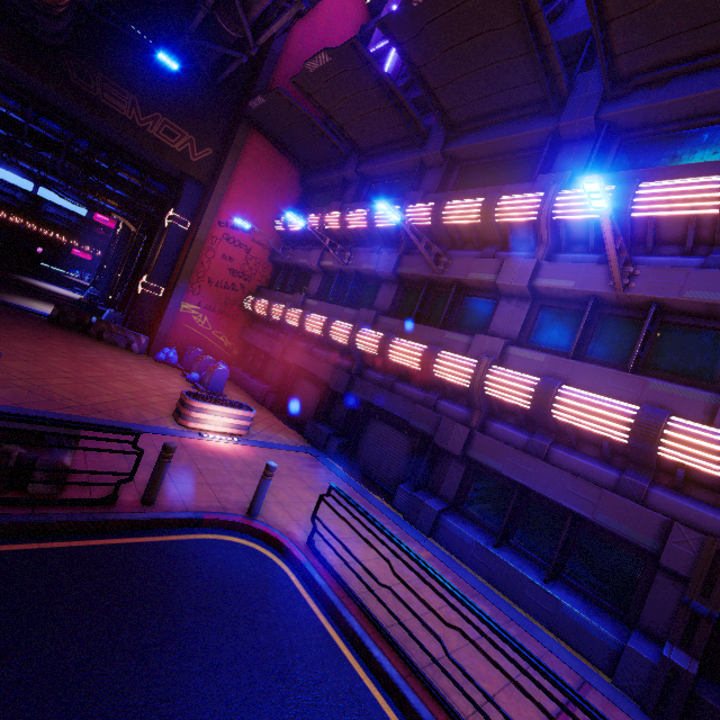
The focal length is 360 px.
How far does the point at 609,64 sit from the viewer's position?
876 centimetres

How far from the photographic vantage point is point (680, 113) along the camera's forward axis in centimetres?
835

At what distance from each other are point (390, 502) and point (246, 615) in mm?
6321

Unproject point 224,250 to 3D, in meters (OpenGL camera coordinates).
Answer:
(-7.05, 5.71, -18.73)

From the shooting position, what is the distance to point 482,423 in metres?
9.38

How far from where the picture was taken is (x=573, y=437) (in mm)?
7773

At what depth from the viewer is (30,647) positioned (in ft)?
11.5

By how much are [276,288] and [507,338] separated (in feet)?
43.5

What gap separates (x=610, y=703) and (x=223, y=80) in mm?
26322

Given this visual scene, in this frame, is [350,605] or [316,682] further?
[350,605]

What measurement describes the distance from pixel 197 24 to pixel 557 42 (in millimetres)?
13913

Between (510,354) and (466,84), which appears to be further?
(466,84)

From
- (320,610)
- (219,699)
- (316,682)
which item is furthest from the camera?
(320,610)

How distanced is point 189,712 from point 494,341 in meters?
8.81

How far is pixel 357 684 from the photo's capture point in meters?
4.49

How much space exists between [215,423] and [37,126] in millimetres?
18683

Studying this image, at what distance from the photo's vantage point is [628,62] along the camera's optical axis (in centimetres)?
859

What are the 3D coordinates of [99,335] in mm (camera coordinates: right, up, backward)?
(-12366, 1148, -17094)

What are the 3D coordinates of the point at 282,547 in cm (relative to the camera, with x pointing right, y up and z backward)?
(-139, -338, -650)

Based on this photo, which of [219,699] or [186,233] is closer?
[219,699]

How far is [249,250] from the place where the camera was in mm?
19547

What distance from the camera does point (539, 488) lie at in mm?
7906

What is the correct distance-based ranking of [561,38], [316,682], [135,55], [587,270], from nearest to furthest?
[316,682], [587,270], [561,38], [135,55]
